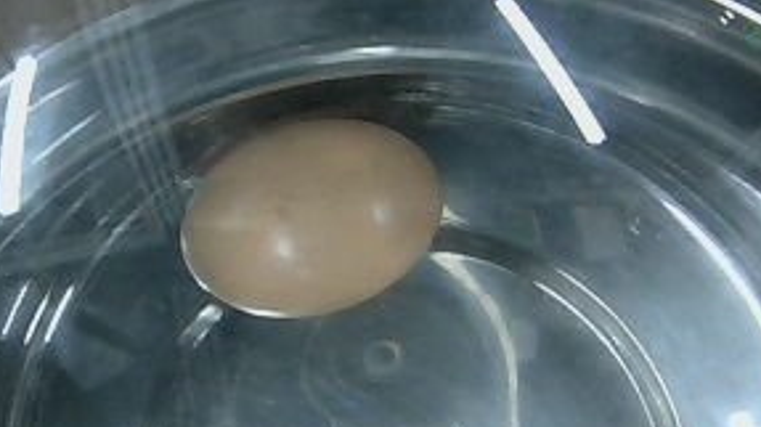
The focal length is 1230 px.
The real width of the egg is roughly 2.2 inches.
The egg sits 10.3 inches from the camera.
